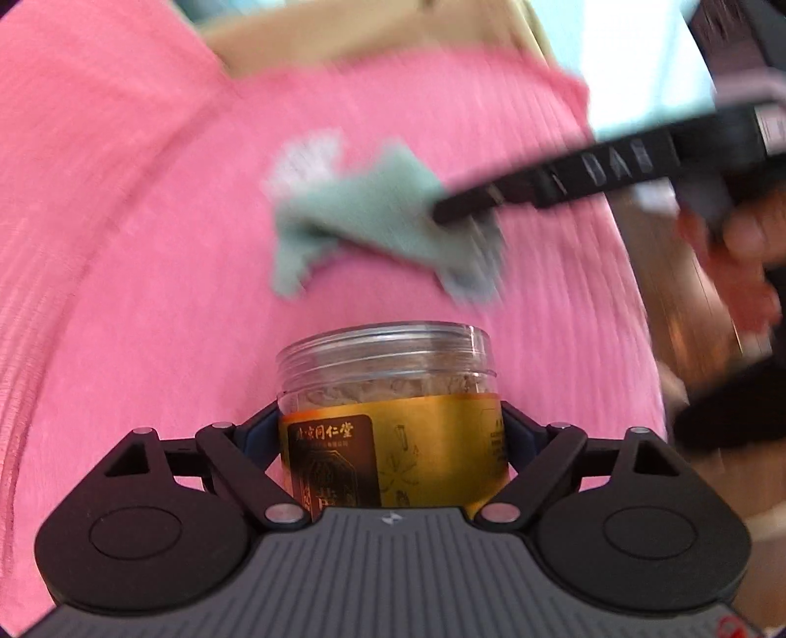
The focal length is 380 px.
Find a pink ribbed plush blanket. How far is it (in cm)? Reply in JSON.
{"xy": [143, 169], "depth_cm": 38.7}
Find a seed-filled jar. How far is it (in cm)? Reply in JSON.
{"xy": [391, 415], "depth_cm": 10.4}
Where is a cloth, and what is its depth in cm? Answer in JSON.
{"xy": [380, 209], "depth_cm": 22.2}
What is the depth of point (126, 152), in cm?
35.5
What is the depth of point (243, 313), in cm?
25.5
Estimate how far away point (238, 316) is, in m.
0.254
